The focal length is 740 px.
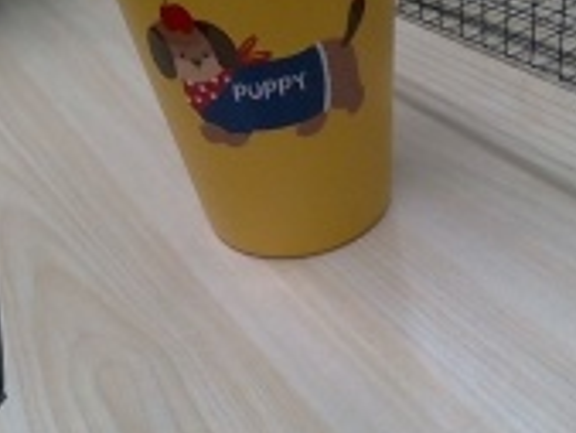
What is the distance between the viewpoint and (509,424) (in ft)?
0.54

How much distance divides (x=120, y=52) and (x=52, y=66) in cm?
3.4

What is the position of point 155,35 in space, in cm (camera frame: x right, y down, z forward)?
(-3.2, -4.4, 17.7)

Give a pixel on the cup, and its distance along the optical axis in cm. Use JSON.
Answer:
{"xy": [270, 42], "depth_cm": 17.0}

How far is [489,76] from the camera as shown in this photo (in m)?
0.28

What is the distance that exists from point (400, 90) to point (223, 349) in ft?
0.45

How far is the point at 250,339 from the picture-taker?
0.642 ft

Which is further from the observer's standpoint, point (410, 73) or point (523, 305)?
point (410, 73)

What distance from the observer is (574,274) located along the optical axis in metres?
0.20

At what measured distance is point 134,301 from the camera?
0.21 metres

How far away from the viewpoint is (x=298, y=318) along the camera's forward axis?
0.20 meters

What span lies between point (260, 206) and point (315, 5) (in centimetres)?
6.1

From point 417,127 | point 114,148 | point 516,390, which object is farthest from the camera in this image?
point 114,148

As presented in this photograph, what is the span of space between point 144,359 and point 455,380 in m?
0.08

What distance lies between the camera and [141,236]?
0.782 feet

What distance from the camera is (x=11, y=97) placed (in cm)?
33.8

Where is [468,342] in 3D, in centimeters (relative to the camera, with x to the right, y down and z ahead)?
(4.4, 3.1, 18.3)

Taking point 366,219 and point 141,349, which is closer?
point 141,349
